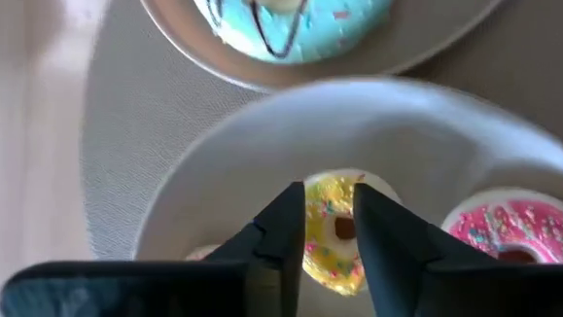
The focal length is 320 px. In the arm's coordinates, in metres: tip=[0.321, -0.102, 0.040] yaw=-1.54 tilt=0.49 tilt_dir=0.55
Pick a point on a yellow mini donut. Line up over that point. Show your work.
Yellow mini donut: at (330, 239)
Spot straight below the gripper: (339, 197)
Error right in the picture ~ -0.003 m
Error up in the picture ~ -0.016 m
Picture right, in the arm's axes = (cos(yaw), sin(yaw)) = (cos(-1.54), sin(-1.54)) = (0.031, -1.000)
Picture up, in the arm's axes = (-sin(yaw), cos(yaw)) = (1.000, 0.031)
Move = error right * picture right + error up * picture up = -0.003 * (0.031, -1.000) + (-0.016) * (1.000, 0.031) = (-0.016, 0.003) m
New position = tip + move = (0.321, -0.102) + (-0.016, 0.003) = (0.305, -0.099) m
Distance to move = sqrt((-0.016)**2 + 0.003**2) = 0.016 m
Lined up before the move (within 0.02 m)? 0.016 < 0.02, so yes
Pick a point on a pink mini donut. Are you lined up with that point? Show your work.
Pink mini donut: at (512, 231)
Spot straight below the gripper: (339, 197)
Error right in the picture ~ 0.058 m
Error up in the picture ~ -0.011 m
Picture right, in the arm's axes = (cos(yaw), sin(yaw)) = (cos(-1.54), sin(-1.54)) = (0.031, -1.000)
Picture up, in the arm's axes = (-sin(yaw), cos(yaw)) = (1.000, 0.031)
Move = error right * picture right + error up * picture up = 0.058 * (0.031, -1.000) + (-0.011) * (1.000, 0.031) = (-0.009, -0.058) m
New position = tip + move = (0.321, -0.102) + (-0.009, -0.058) = (0.312, -0.160) m
Distance to move = sqrt((-0.009)**2 + (-0.058)**2) = 0.059 m
Lined up (within 0.02 m)? 0.059 >= 0.02, so no
